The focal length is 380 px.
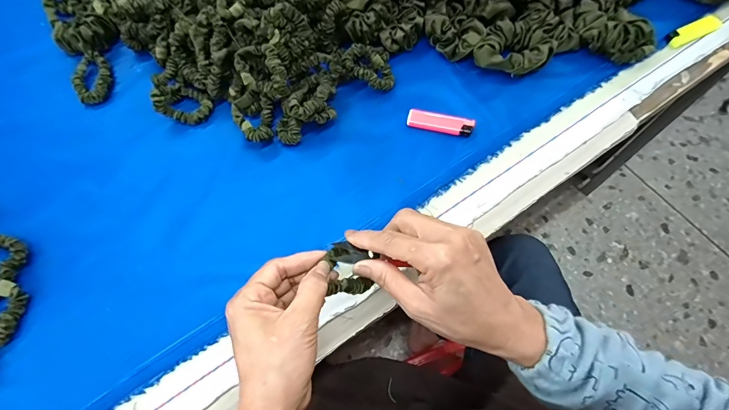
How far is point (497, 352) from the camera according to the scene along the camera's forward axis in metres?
0.276

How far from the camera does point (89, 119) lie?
1.686ft

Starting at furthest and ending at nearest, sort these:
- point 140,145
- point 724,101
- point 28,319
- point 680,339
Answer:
point 724,101 → point 680,339 → point 140,145 → point 28,319

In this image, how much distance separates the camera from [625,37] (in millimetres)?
494

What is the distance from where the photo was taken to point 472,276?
267 millimetres

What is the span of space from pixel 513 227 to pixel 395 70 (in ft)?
2.943

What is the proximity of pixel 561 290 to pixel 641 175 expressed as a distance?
1061 millimetres

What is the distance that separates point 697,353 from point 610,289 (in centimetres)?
27.6

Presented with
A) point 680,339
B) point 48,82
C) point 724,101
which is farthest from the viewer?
point 724,101

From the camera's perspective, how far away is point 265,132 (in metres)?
0.452

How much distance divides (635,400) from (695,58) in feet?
1.617

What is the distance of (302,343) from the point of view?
0.835ft

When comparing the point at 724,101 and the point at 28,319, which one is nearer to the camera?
the point at 28,319

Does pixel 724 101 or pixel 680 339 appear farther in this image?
pixel 724 101

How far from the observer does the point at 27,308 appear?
390 mm

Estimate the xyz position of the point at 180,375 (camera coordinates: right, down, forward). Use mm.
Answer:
(-175, 162, 361)

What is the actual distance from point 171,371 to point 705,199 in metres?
1.704

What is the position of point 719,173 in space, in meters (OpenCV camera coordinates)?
(1.304, -0.117, 1.392)

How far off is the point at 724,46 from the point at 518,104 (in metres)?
0.326

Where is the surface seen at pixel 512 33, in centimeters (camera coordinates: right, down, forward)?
(19.4, -22.6, 49.8)

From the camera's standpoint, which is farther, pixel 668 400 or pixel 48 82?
pixel 48 82

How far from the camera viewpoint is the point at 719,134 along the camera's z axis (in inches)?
58.69

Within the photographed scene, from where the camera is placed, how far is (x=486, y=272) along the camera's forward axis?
0.277 m
